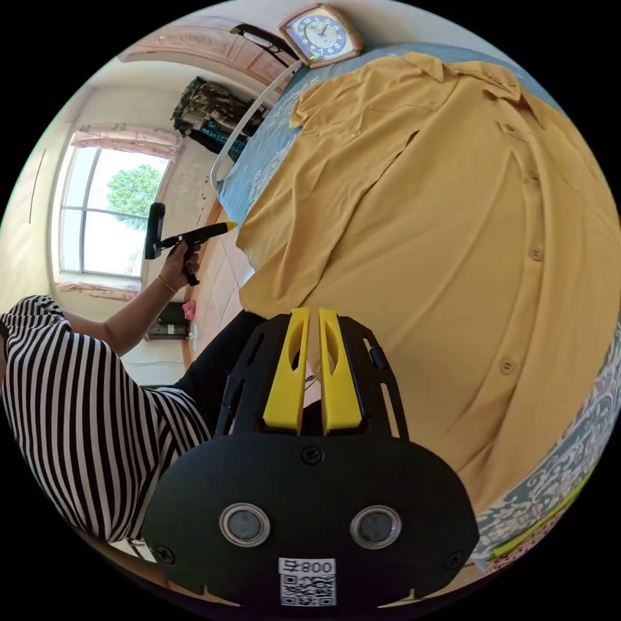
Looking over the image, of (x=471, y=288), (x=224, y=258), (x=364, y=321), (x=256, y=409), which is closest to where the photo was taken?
(x=256, y=409)

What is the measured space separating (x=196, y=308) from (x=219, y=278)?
136.6 centimetres

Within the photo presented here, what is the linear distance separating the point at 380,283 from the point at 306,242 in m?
0.15

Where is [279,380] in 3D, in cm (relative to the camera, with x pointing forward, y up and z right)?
(7.3, -2.7, -1.4)

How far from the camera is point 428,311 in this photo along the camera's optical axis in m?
0.17

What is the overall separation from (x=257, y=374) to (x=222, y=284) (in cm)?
233.8

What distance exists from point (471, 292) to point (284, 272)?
0.27 metres

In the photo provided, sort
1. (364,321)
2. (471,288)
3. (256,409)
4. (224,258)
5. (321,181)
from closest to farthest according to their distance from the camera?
(256,409), (471,288), (364,321), (321,181), (224,258)

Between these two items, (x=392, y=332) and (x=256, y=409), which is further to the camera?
(x=392, y=332)

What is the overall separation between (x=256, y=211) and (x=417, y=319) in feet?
1.51

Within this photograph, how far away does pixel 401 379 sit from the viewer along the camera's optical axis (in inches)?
7.18

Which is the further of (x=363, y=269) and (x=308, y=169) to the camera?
(x=308, y=169)

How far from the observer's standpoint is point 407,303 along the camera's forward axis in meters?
0.19

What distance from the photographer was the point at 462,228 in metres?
0.15

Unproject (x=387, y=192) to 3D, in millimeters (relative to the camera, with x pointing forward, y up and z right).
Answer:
(204, 172, 103)

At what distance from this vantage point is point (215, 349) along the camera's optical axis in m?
0.37

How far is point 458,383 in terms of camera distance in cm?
14.6

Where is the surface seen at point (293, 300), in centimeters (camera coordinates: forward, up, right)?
(29.4, 2.7, -3.1)

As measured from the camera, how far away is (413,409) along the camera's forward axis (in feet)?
0.56

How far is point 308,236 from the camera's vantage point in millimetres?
293

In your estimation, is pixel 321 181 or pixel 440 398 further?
pixel 321 181

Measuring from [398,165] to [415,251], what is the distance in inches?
5.67

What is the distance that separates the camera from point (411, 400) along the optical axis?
0.17 m
